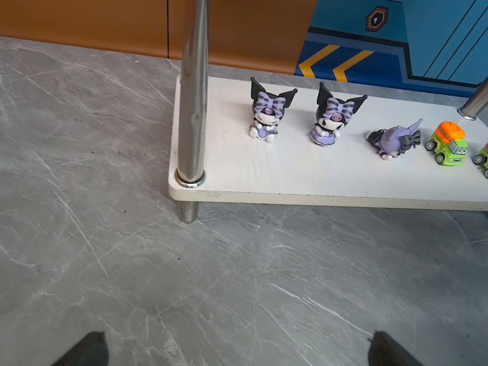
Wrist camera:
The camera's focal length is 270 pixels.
The along-axis distance from the fingertips to the purple horned toy at [394, 140] works out to 24.6 centimeters.
